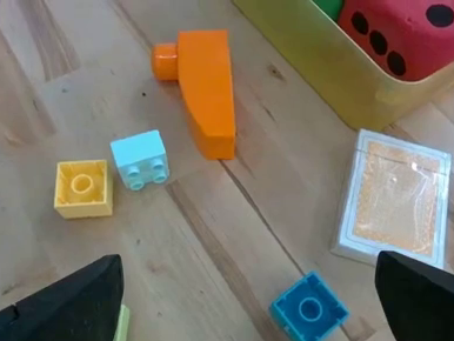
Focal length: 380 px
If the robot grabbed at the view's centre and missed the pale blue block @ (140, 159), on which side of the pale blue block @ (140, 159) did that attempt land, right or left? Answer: Right.
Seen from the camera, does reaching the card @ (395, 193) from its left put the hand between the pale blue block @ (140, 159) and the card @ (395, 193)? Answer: Yes.
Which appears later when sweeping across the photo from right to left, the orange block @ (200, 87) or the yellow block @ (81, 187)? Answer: The yellow block.
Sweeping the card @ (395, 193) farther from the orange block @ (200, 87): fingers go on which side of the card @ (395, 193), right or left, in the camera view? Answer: Left.
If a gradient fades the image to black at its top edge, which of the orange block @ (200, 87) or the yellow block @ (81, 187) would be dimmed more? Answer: The orange block.
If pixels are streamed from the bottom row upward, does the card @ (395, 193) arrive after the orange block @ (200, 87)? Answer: No.
